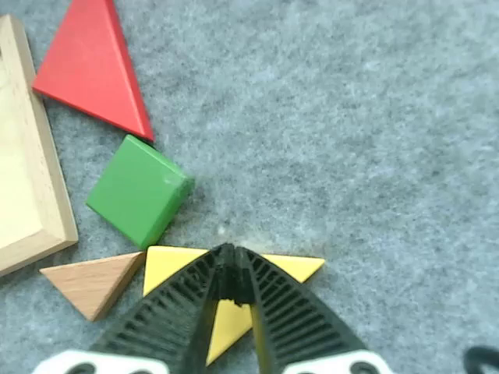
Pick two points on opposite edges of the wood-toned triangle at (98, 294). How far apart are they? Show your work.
Real span ≈ 2.4 cm
Edges: (92, 260), (102, 317)
Apparent span = √((102 - 92)² + (317 - 260)²) = 58 px
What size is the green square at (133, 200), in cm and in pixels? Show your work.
Real span ≈ 3.5 cm
Edges: (116, 227), (163, 156)
Apparent span = √((163 - 116)² + (227 - 156)²) = 85 px
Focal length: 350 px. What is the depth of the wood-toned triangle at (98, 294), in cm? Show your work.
Depth = focal length × real span / apparent span = 350 × 2.4 / 58 = 14.5 cm
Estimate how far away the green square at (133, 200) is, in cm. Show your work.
Depth = focal length × real span / apparent span = 350 × 3.5 / 85 = 14.4 cm
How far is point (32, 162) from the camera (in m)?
0.16
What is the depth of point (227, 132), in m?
0.15
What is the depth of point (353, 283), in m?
0.13
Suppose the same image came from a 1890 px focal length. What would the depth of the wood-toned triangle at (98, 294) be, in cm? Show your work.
Depth = focal length × real span / apparent span = 1890 × 2.4 / 58 = 78.2 cm
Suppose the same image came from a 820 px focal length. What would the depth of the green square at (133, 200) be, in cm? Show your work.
Depth = focal length × real span / apparent span = 820 × 3.5 / 85 = 33.8 cm
